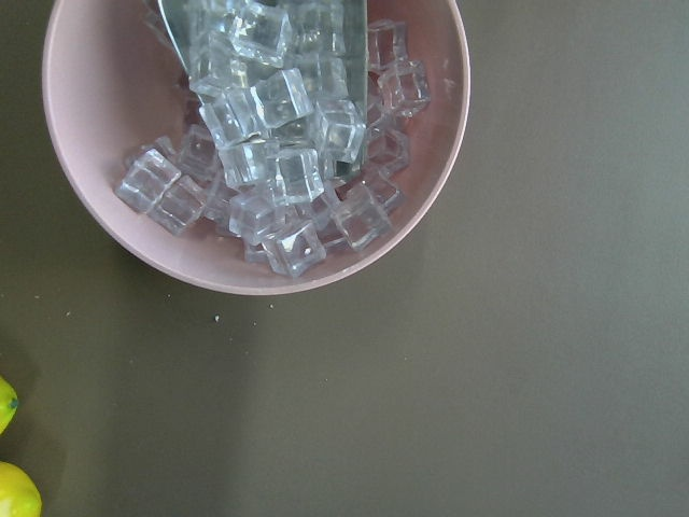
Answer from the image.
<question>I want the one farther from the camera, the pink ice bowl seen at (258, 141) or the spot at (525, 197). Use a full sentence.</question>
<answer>Between the pink ice bowl seen at (258, 141) and the spot at (525, 197), the more distant from the lens is the spot at (525, 197).</answer>
